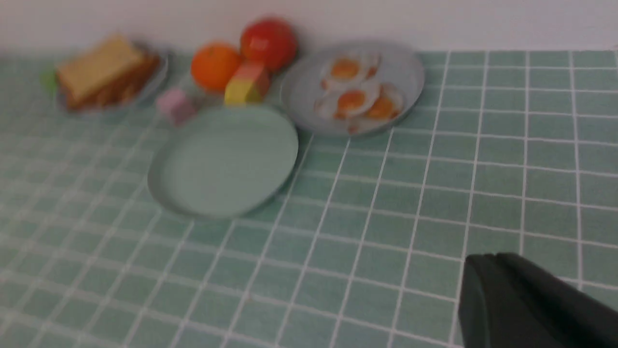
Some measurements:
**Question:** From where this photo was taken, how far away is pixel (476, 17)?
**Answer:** roughly 54.8 cm

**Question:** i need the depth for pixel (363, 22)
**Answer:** roughly 59.9 cm

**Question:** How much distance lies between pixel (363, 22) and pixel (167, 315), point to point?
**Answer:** roughly 43.9 cm

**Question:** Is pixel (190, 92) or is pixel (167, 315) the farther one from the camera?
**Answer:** pixel (190, 92)

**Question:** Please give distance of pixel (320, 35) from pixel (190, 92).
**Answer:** roughly 21.1 cm

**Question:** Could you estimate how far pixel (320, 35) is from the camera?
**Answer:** roughly 63.3 cm

